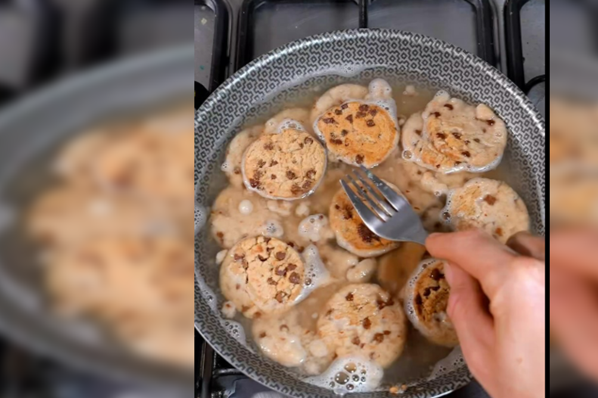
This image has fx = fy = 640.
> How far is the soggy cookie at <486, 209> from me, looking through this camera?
17.9 inches
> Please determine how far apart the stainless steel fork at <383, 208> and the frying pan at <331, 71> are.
5.3 inches
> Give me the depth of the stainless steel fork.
17.5 inches
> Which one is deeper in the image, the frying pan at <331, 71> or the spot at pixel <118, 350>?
The frying pan at <331, 71>
